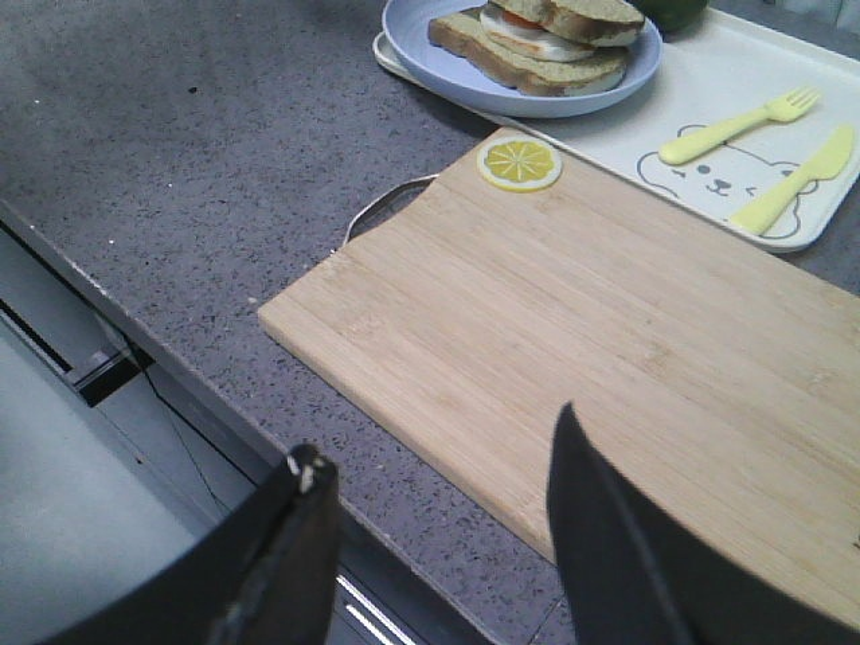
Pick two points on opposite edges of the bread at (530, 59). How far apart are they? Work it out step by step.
Actual size ≈ 16.0 cm
Endpoints: (428, 31), (618, 83)
Apparent size = sqrt((618 - 428)^2 + (83 - 31)^2) = 197 px
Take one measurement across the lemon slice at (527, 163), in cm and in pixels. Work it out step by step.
Actual size ≈ 5.8 cm
Endpoints: (477, 163), (562, 163)
Apparent size = 562 - 477 = 85 px
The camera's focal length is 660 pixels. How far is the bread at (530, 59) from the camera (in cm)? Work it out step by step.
Distance = focal length * actual size / apparent size = 660 * 16.0 / 197 = 53.6 cm
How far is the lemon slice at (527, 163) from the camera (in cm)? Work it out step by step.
Distance = focal length * actual size / apparent size = 660 * 5.8 / 85 = 45.0 cm
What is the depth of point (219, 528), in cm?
8.5
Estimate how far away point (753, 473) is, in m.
0.315
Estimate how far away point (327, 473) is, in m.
0.099
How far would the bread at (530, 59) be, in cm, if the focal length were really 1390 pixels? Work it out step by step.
Distance = focal length * actual size / apparent size = 1390 * 16.0 / 197 = 112.9 cm
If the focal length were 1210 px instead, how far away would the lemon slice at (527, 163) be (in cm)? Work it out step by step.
Distance = focal length * actual size / apparent size = 1210 * 5.8 / 85 = 82.6 cm
